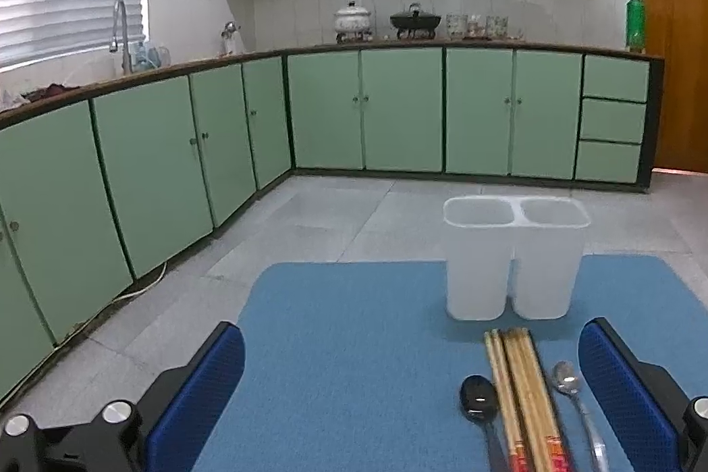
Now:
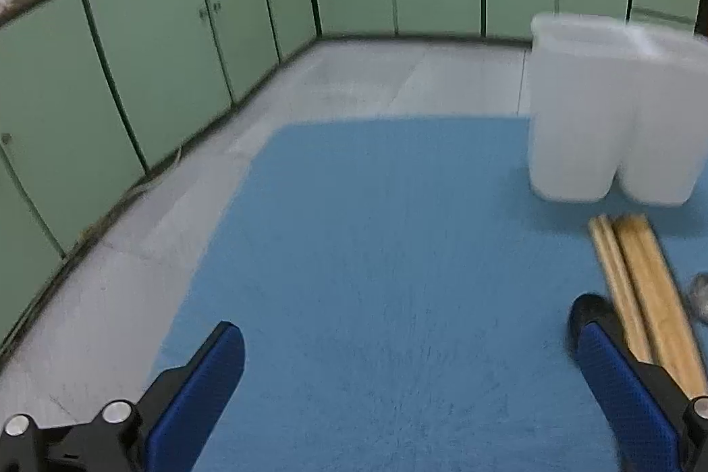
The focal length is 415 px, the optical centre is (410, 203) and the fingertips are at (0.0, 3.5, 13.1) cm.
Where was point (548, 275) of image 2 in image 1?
[451, 368]
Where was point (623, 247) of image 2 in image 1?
[506, 348]
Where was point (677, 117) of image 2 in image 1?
[544, 259]
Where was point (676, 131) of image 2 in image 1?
[545, 269]
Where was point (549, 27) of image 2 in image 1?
[453, 204]
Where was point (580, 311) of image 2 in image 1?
[468, 386]
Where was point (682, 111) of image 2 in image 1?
[547, 255]
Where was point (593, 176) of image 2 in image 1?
[490, 303]
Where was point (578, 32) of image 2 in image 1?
[473, 206]
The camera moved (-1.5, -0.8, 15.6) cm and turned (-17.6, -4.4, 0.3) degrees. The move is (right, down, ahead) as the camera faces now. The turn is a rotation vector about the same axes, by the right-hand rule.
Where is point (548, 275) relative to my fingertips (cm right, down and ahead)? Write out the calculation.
Same point in image 1: (451, 368)
Lens distortion: small
Without the rotation = (451, 368) rotated by (17.6, 4.4, -0.3) degrees = (480, 233)
Parallax in x = 480 - 548 = -68 px
Pixels from centre = 480 - 410 = 70 px
Depth = (focal length × move right - pixels from centre × move ahead) / parallax = (415 × (-1.5) - 70 × 15.6) / (-68) = (-622.5 - 1092) / (-68) = -1714.5 / (-68) = 25.2 cm
Right of the camera ≈ 8.8 cm
Down from the camera ≈ 4.6 cm
From the fingertips = (right, down, depth) - fingertips = (8.8, 4.6, 25.2) - (0.0, 3.5, 13.1) = (8.8, 1.1, 12.1) cm
Is that point where the fingertips would close? no
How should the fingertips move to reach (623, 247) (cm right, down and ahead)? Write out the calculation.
Same point in image 1: (506, 348)
Lens distortion: too large to triangulate
Depth ≈ 25.0 cm
Right of the camera ≈ 14.3 cm
Down from the camera ≈ 3.0 cm
From the fingertips = (right, down, depth) - fingertips = (14.3, 3.0, 25.0) - (0.0, 3.5, 13.1) = (14.3, -0.5, 11.9) cm
Is that point where the fingertips would close? no
